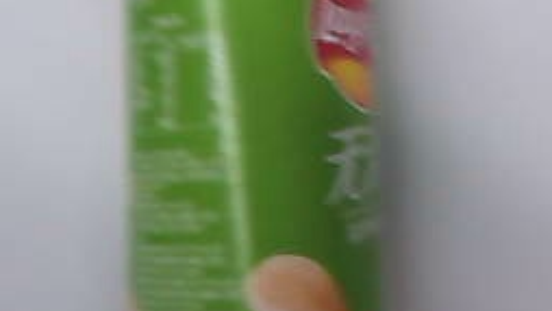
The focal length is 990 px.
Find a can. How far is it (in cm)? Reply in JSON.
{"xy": [253, 240], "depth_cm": 22.9}
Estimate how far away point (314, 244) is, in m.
0.229
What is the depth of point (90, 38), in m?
0.322
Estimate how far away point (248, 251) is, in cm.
22.9
